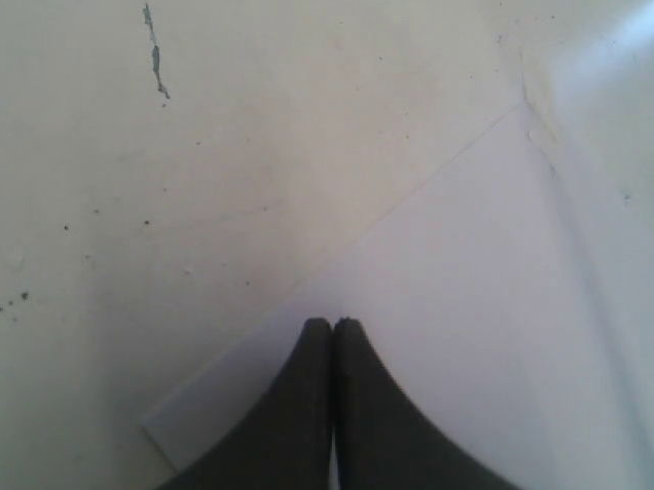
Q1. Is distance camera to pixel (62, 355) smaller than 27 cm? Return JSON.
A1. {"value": true}

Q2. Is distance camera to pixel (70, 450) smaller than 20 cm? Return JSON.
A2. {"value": true}

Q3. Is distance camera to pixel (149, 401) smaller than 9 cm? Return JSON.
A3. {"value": false}

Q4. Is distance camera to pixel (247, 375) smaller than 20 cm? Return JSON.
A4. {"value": true}

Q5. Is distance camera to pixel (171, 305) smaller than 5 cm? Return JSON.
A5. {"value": false}

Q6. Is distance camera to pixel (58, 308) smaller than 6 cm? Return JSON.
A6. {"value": false}

